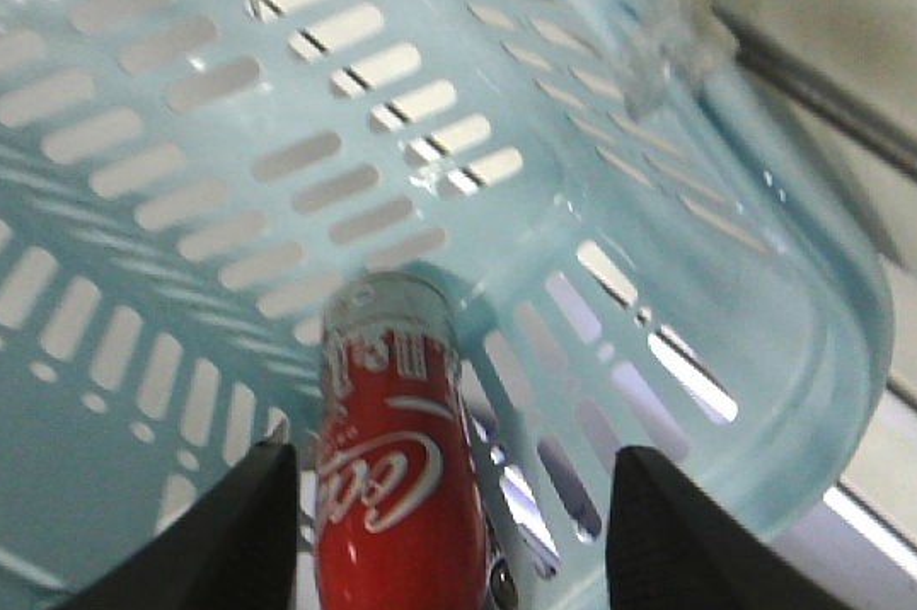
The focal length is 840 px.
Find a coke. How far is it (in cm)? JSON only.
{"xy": [399, 520], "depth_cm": 23.7}
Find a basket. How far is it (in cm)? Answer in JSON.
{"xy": [188, 120], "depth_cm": 30.7}
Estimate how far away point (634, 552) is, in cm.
10.7
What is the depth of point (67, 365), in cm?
29.3
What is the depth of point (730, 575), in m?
0.08
